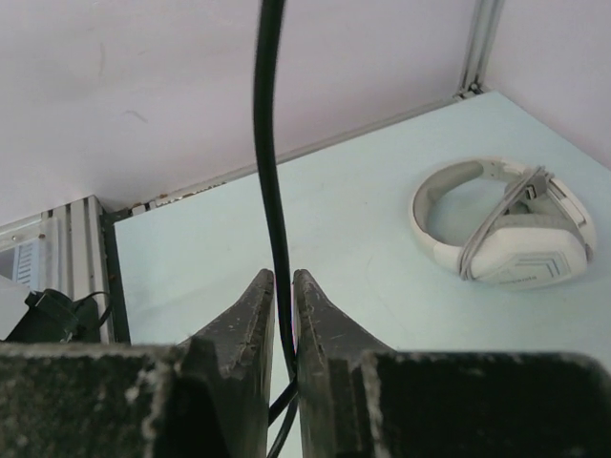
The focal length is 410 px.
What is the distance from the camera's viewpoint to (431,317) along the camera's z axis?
1.598ft

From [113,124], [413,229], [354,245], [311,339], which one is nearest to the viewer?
[311,339]

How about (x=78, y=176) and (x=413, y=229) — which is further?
(x=78, y=176)

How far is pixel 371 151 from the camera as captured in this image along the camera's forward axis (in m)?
0.684

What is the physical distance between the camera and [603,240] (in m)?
0.535

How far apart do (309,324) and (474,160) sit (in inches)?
20.99

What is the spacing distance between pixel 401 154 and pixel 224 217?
0.300 m

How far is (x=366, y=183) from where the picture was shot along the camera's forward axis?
25.08 inches

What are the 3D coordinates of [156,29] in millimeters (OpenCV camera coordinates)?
(-200, -268, 537)

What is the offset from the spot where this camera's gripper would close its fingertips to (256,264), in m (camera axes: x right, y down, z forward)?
(-0.059, 0.030, 0.407)

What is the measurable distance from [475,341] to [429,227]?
163 mm

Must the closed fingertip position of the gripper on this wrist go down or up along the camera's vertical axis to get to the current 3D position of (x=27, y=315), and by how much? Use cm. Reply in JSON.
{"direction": "down", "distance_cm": 6.1}

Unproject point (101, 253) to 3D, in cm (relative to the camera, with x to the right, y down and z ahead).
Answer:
(-30.3, 3.6, 59.3)

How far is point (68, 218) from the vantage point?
0.644 m

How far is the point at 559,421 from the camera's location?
32mm

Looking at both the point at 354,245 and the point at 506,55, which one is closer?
the point at 354,245

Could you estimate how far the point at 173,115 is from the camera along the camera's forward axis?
0.634 meters

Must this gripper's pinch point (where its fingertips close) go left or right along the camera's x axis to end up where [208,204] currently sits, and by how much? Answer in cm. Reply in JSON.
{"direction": "left", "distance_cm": 14.3}

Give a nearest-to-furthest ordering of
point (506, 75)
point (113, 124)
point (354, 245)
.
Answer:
point (354, 245), point (113, 124), point (506, 75)

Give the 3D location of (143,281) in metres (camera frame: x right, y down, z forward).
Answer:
(-0.223, 0.073, 0.553)

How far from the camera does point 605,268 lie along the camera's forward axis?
1.672 feet

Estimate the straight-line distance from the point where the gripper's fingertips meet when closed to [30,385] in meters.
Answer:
0.118

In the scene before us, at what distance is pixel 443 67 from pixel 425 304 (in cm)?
49.8

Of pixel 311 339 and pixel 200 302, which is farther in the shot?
pixel 200 302

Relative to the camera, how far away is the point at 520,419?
3.1 centimetres

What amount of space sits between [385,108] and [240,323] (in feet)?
2.510

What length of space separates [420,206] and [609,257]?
23.3 centimetres
